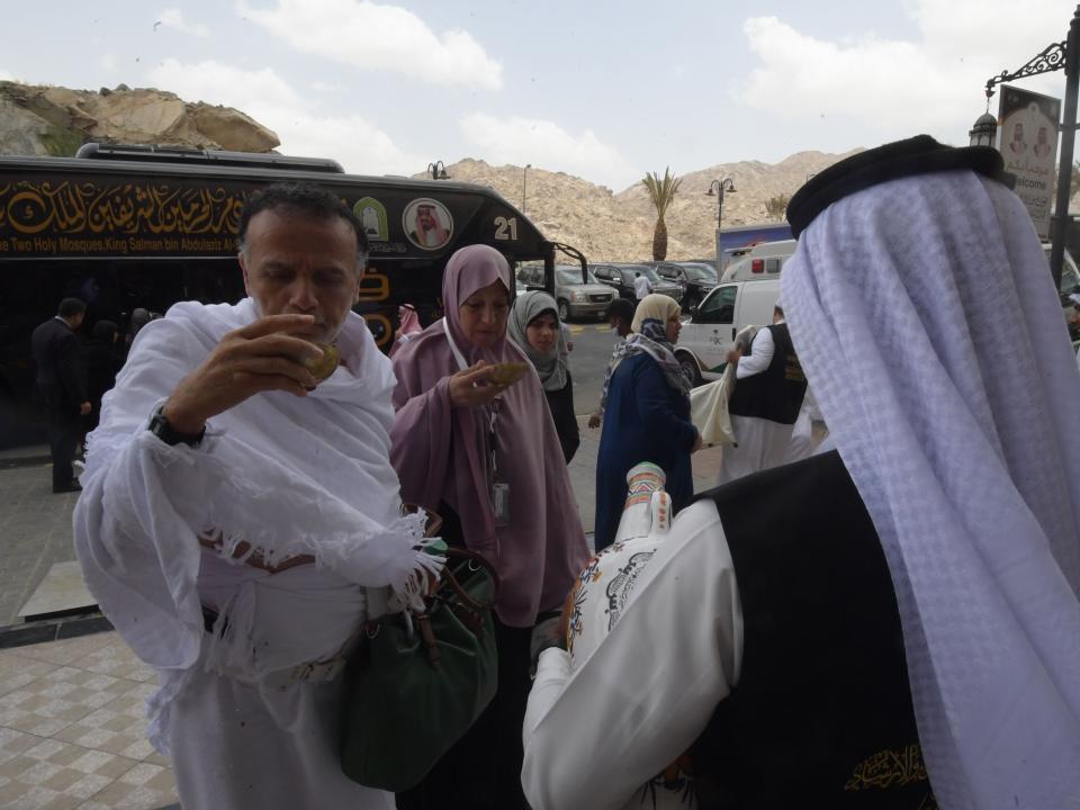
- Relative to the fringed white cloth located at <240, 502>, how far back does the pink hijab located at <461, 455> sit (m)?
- Seen from the camera, the pink hijab located at <461, 455> lies further off than the fringed white cloth located at <240, 502> by about 0.649 m.
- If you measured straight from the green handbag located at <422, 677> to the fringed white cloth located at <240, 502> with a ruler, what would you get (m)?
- As the crow flies, the green handbag located at <422, 677> to the fringed white cloth located at <240, 502> is 0.345 m.
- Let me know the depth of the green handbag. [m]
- In camera coordinates, the green handbag has a depth of 1.179 m.
